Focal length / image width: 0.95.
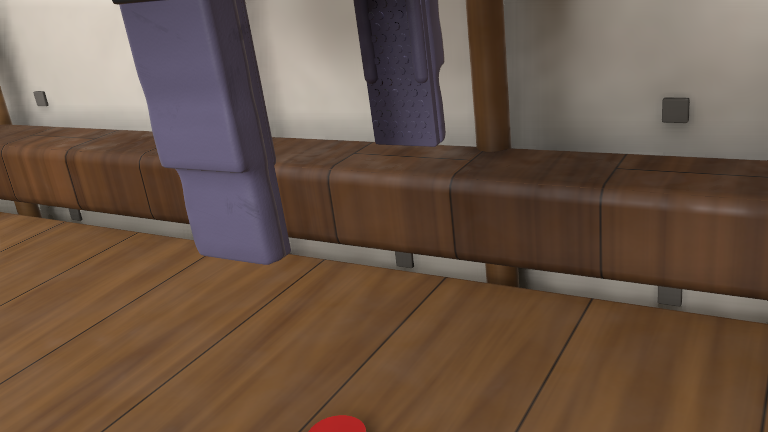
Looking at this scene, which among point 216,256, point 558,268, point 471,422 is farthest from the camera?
point 558,268

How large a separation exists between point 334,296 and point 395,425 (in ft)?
0.673

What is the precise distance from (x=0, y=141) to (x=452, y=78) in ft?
2.236

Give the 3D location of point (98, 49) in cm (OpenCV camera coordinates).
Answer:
(-41.6, -24.3, 106.9)

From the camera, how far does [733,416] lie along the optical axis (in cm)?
47.3

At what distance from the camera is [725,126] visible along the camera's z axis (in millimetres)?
687

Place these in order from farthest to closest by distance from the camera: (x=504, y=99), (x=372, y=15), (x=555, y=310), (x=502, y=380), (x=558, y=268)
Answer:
(x=504, y=99) → (x=558, y=268) → (x=555, y=310) → (x=502, y=380) → (x=372, y=15)

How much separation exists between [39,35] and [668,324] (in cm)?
99.5

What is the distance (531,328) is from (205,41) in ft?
1.549

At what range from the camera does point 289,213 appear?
806 millimetres

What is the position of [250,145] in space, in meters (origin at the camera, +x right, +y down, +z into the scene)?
(-0.034, -0.018, 0.190)

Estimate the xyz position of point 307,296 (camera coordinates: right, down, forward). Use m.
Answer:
(-0.073, 0.076, 0.697)

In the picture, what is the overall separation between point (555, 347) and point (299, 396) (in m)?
0.200

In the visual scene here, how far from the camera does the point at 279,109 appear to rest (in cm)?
94.5

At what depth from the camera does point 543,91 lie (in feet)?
2.496

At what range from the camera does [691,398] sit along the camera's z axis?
1.622 ft

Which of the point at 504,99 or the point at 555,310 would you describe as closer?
the point at 555,310

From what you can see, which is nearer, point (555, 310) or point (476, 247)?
point (555, 310)

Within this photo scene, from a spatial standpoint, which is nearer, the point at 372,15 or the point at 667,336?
the point at 372,15

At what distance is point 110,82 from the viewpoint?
1084mm

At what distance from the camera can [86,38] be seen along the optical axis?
1.073 meters

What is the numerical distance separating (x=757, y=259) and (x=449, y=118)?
0.364 m

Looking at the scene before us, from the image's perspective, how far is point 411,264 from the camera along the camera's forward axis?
929mm
